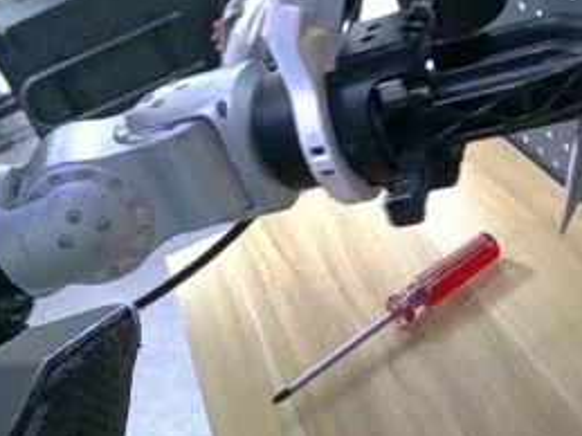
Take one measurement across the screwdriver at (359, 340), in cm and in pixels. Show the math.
True size ≈ 17.6 cm
Edge pixels: (273, 404), (496, 240)
Apparent size = √((496 - 273)² + (404 - 240)²) = 277 px
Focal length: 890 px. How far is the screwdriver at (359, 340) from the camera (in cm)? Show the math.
Depth = focal length · true size / apparent size = 890 · 17.6 / 277 = 56.5 cm
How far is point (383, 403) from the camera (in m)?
0.523
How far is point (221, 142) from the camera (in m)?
0.357
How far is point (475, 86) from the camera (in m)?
0.331
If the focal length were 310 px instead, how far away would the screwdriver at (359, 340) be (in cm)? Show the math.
Depth = focal length · true size / apparent size = 310 · 17.6 / 277 = 19.7 cm
